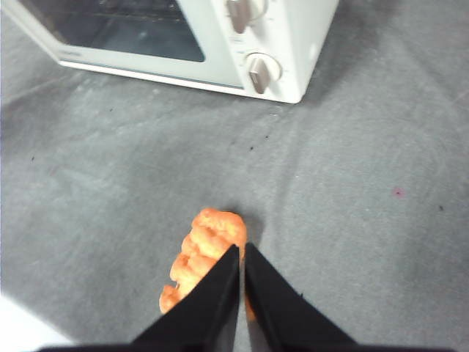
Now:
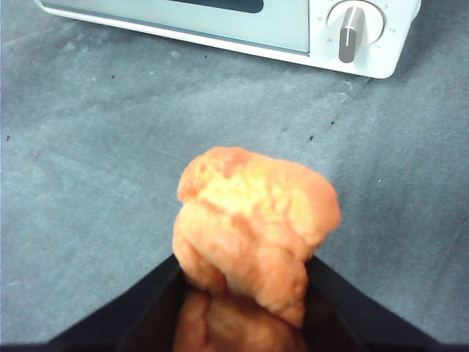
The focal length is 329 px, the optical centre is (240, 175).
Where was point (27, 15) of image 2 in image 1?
[48, 66]
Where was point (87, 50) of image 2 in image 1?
[92, 91]
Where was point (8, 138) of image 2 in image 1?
[33, 158]
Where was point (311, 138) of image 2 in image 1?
[251, 148]
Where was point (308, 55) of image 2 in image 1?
[243, 89]
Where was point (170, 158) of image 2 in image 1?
[150, 167]
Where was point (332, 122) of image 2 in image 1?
[266, 136]
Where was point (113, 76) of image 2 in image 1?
[110, 110]
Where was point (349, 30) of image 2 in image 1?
[254, 73]
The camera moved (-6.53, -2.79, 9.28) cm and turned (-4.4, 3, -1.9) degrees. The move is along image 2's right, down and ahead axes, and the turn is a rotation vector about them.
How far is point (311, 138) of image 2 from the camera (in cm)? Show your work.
Match in image 1: (251, 148)
Lens distortion: small
With the camera's turn undone = (251, 148) rotated by (4.4, -3, 1.9) degrees = (235, 122)
Disparity in x = 235 - 311 = -76 px
Pixels from centre = 235 - 240 = -5 px
Depth = (focal length * move right - pixels from centre * move ahead) / disparity = (329 * (-6.53) - (-5) * 9.28) / (-76) = (-2148.37 - (-46.4)) / (-76) = -2101.97 / (-76) = 27.7 cm
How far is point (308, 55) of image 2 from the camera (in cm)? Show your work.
Match in image 1: (243, 89)
Lens distortion: small
With the camera's turn undone = (243, 89) rotated by (4.4, -3, 1.9) degrees = (229, 61)
Disparity in x = 229 - 308 = -79 px
Pixels from centre = 229 - 240 = -11 px
Depth = (focal length * move right - pixels from centre * move ahead) / disparity = (329 * (-6.53) - (-11) * 9.28) / (-79) = (-2148.37 - (-102.08)) / (-79) = -2046.29 / (-79) = 25.9 cm
